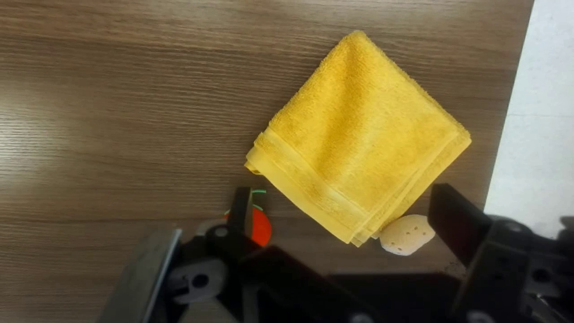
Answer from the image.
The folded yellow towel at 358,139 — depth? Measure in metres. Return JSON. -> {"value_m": 0.34}
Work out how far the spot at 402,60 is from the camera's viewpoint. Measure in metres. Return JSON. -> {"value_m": 0.34}
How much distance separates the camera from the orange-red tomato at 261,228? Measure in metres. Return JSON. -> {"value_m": 0.37}
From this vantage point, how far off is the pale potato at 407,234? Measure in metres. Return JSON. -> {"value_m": 0.37}
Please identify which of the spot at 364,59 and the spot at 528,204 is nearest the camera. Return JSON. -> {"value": "spot at 364,59"}
